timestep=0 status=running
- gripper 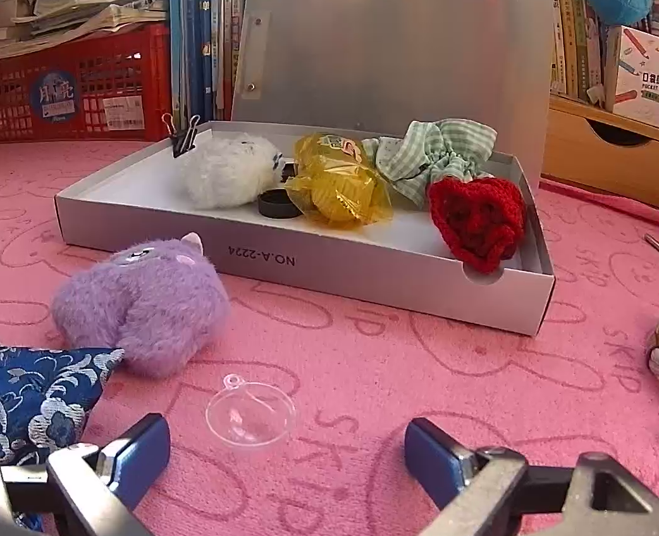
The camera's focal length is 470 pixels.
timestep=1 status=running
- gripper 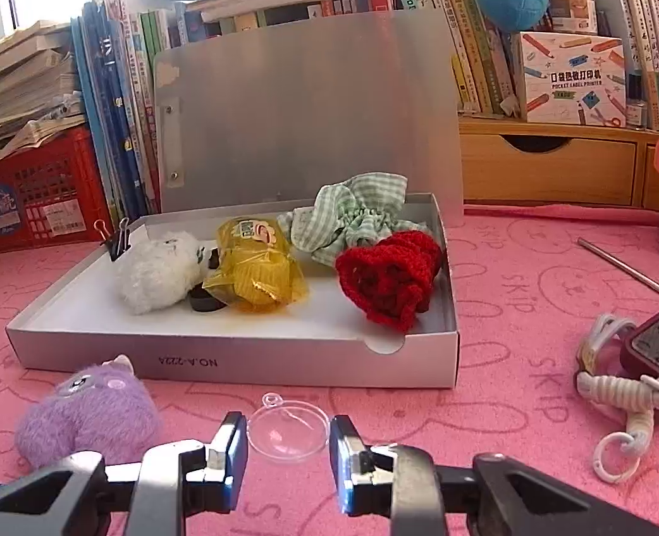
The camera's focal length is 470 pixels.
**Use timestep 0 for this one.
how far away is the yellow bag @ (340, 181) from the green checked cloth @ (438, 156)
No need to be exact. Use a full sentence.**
Going straight from the green checked cloth @ (438, 156) to the yellow bag @ (340, 181) covers 10 centimeters.

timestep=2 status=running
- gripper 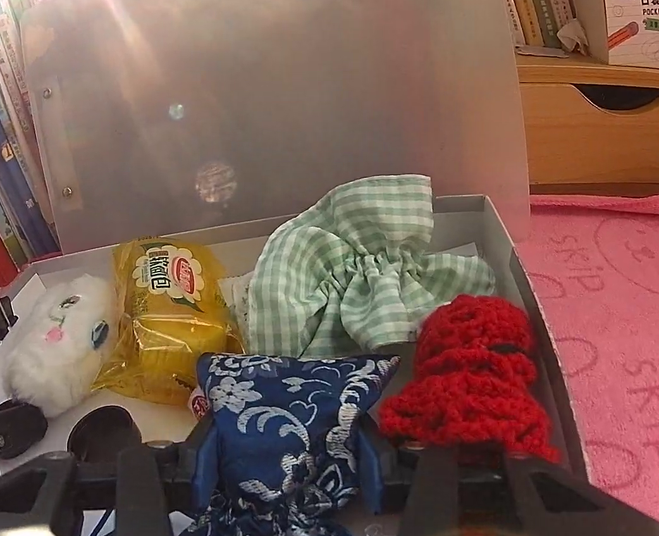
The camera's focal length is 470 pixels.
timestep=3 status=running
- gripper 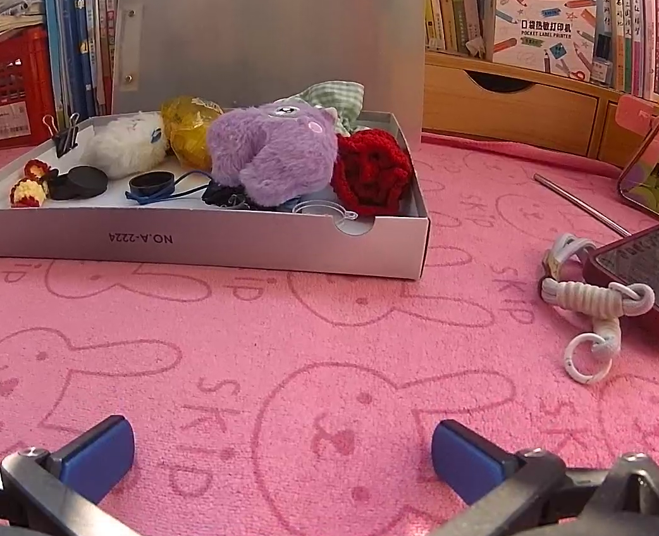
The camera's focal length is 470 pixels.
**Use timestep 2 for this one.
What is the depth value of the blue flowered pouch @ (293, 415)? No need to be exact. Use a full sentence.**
The distance between the lens and the blue flowered pouch @ (293, 415) is 12 centimeters.

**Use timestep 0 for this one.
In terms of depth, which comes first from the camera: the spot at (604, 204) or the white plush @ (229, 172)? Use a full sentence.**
Looking at the spot at (604, 204) and the white plush @ (229, 172), what sits nearer the lens is the white plush @ (229, 172).

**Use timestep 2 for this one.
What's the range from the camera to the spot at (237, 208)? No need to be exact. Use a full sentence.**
The spot at (237, 208) is at a depth of 29 centimeters.

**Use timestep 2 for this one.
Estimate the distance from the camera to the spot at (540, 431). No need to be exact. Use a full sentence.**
The spot at (540, 431) sits 11 centimeters from the camera.

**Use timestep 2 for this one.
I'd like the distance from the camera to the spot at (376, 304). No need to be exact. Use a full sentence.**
Measured from the camera, the spot at (376, 304) is 17 centimeters away.

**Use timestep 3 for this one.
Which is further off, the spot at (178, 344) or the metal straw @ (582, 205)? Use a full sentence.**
Measured from the camera, the farther of the spot at (178, 344) and the metal straw @ (582, 205) is the metal straw @ (582, 205).

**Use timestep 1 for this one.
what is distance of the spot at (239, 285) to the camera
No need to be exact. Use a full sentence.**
Measured from the camera, the spot at (239, 285) is 32 centimeters away.

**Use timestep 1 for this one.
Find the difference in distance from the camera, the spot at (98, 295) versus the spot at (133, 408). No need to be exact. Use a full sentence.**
The additional distance from the camera to the spot at (98, 295), beyond the spot at (133, 408), is 17 centimeters.

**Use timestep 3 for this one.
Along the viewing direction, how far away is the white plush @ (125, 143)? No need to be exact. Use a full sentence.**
The z-distance from the camera to the white plush @ (125, 143) is 33 centimeters.

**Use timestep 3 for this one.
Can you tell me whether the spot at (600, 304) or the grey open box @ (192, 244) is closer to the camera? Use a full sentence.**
Comparing how far the spot at (600, 304) and the grey open box @ (192, 244) are from the camera, the nearer is the spot at (600, 304).

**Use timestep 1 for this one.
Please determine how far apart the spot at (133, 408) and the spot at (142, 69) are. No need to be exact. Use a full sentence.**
The segment joining the spot at (133, 408) and the spot at (142, 69) has a length of 42 centimeters.

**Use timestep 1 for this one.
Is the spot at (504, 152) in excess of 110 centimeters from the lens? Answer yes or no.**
no

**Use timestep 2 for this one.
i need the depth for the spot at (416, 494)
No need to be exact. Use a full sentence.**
Measured from the camera, the spot at (416, 494) is 7 centimeters away.

